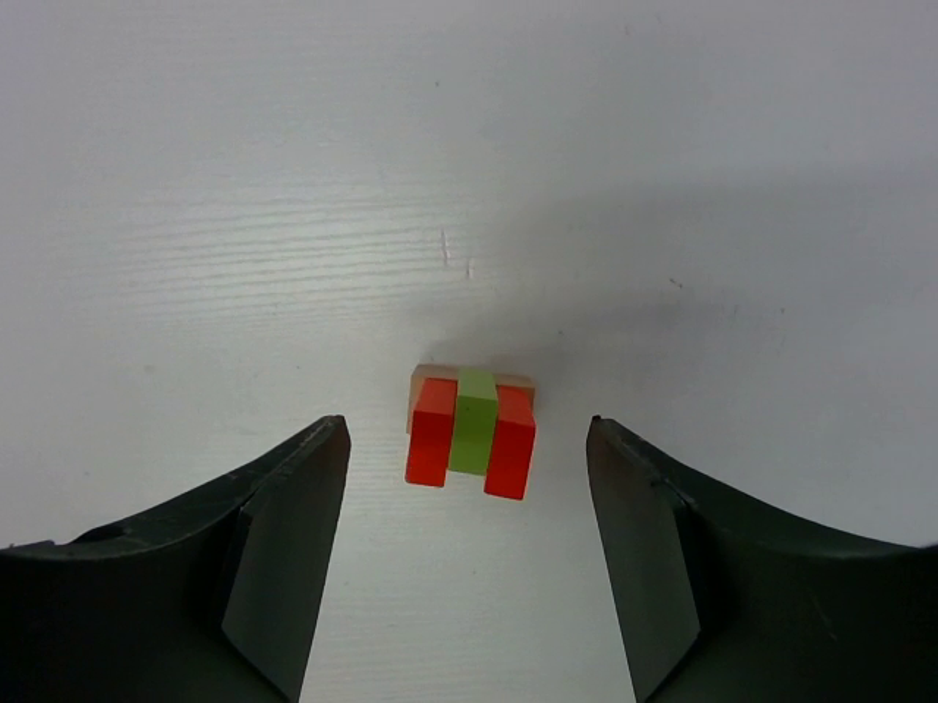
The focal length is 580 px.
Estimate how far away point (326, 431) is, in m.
0.13
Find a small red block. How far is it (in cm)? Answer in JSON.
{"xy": [434, 410], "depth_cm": 18.2}
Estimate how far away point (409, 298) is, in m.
0.25
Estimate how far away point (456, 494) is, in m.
0.26
